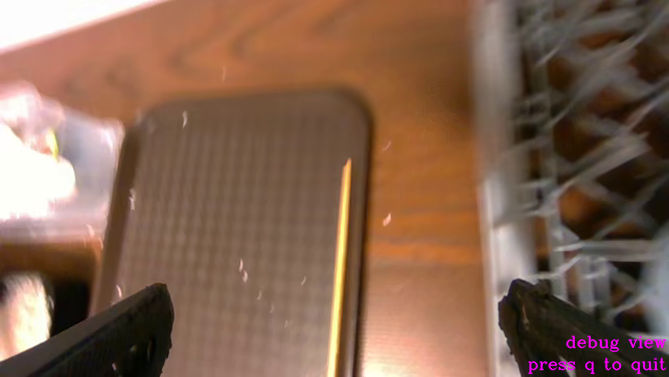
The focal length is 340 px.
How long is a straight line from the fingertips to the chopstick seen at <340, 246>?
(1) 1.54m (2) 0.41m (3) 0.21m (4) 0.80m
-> (3)
